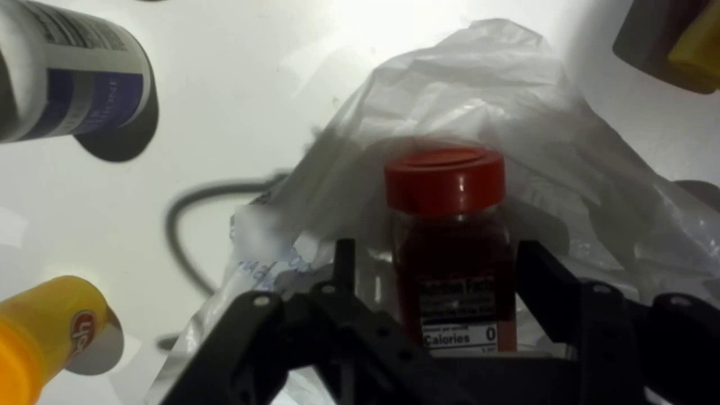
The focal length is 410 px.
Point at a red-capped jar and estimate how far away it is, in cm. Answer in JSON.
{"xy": [453, 255], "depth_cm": 13.8}
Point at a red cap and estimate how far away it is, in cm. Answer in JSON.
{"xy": [443, 181], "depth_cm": 13.0}
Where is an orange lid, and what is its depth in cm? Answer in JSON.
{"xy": [21, 386], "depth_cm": 16.5}
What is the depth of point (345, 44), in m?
0.168
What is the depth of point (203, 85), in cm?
17.9
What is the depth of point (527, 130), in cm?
16.4
